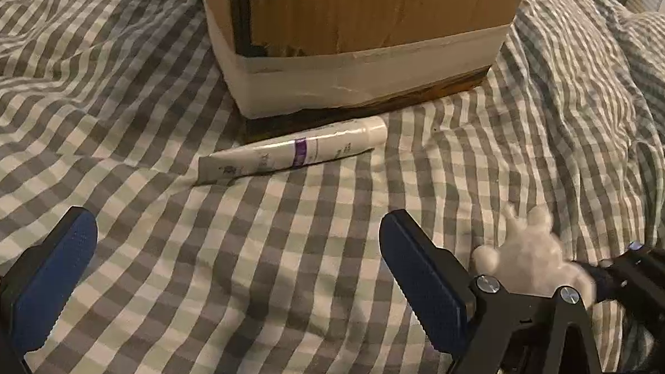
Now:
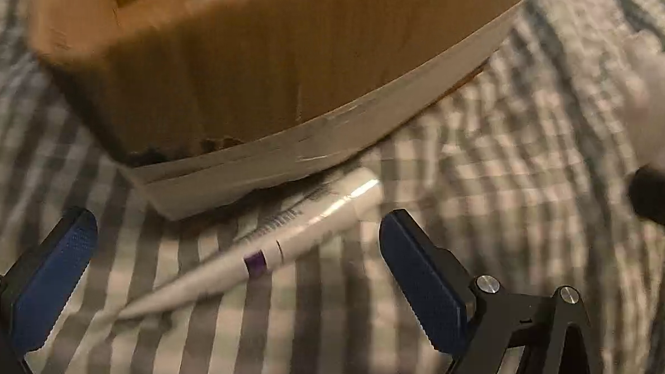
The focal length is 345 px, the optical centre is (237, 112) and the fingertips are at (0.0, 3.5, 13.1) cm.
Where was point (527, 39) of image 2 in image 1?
[520, 66]
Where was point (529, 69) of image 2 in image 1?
[517, 86]
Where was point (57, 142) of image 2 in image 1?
[167, 74]
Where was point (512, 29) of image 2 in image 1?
[507, 55]
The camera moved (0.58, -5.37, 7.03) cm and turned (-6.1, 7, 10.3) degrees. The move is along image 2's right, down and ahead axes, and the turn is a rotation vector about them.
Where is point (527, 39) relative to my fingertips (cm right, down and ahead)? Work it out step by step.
Same point in image 1: (520, 66)
Lens distortion: large, but it mostly cancels out here
With the camera's turn undone = (520, 66) rotated by (6.1, -7, -10.3) degrees = (447, -10)
Disparity in x = 447 − 527 = -80 px
Pixels from centre = 447 − 237 = 210 px
Depth = (focal length × move right − pixels from centre × move ahead) / disparity = (345 × 0.58 − 210 × 7.03) / (-80) = (200.1 − 1476.3) / (-80) = -1276.2 / (-80) = 16.0 cm
Right of the camera ≈ 18.8 cm
Down from the camera ≈ -4.7 cm
From the fingertips = (right, down, depth) − fingertips = (18.8, -4.7, 16.0) − (0.0, 3.5, 13.1) = (18.8, -8.2, 2.9) cm
If I closed now, would that point be between the fingertips? no
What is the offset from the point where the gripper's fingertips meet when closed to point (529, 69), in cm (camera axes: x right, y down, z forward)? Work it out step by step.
Same point in image 1: (517, 86)
Lens distortion: large, but it mostly cancels out here
With the camera's turn undone = (517, 86) rotated by (6.1, -7, -10.3) degrees = (447, 9)
Disparity in x = 447 − 529 = -82 px
Pixels from centre = 447 − 237 = 210 px
Depth = (focal length × move right − pixels from centre × move ahead) / disparity = (345 × 0.58 − 210 × 7.03) / (-82) = (200.1 − 1476.3) / (-82) = -1276.2 / (-82) = 15.6 cm
Right of the camera ≈ 18.2 cm
Down from the camera ≈ -2.7 cm
From the fingertips = (right, down, depth) − fingertips = (18.2, -2.7, 15.6) − (0.0, 3.5, 13.1) = (18.2, -6.2, 2.5) cm
If I closed now, would that point be between the fingertips? no
